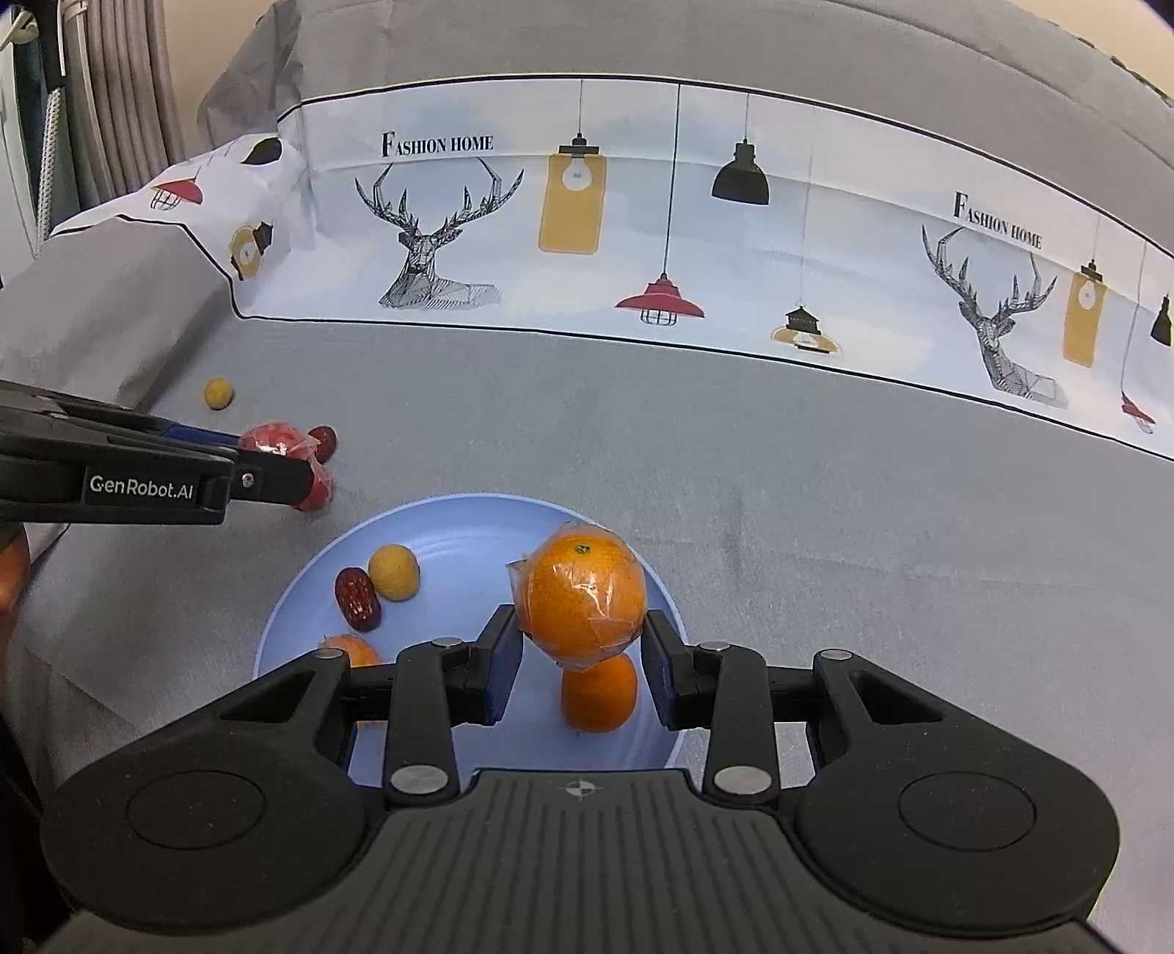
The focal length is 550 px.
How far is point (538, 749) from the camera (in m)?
0.221
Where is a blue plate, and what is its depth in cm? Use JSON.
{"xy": [470, 533], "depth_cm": 29.6}
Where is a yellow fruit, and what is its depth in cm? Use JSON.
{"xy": [395, 573], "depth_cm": 26.2}
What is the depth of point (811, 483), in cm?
33.9
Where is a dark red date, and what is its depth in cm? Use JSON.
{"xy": [358, 599], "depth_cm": 25.3}
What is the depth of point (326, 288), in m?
0.526
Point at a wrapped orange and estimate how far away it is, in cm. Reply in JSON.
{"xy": [584, 599], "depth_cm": 13.1}
